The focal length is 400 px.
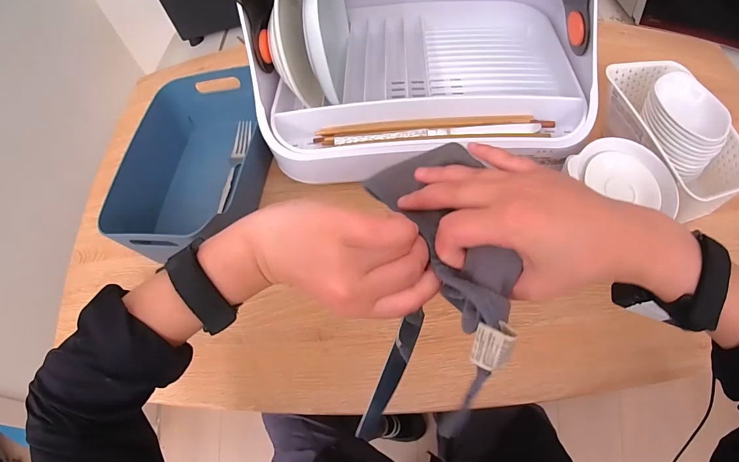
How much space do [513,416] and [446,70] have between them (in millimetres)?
540

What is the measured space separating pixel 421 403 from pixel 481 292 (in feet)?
0.57

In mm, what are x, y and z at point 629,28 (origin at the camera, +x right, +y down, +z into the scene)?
(449, -372, 534)

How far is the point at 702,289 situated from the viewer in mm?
170

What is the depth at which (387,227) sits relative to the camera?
22.3 cm

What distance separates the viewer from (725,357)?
0.617 ft

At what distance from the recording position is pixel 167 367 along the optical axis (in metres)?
0.24

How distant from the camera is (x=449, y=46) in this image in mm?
520

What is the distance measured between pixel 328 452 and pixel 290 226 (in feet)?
1.56

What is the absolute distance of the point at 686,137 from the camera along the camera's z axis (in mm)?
317

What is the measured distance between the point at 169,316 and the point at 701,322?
0.33m

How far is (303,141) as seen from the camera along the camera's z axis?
1.503 feet

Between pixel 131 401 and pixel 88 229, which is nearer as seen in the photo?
pixel 131 401

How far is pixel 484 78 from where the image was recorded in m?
0.48

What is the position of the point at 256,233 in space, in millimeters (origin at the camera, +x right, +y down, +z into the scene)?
(-73, 1, 253)

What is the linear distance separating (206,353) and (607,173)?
464 mm

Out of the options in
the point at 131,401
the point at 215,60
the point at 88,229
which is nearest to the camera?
the point at 131,401

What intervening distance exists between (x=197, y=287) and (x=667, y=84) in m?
0.49

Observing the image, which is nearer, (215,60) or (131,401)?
(131,401)

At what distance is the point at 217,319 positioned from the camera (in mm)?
244

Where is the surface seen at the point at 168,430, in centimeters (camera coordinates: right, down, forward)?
(-70.8, 67.2, 113.8)

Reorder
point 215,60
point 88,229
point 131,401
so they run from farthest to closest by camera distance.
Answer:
point 215,60 > point 88,229 > point 131,401
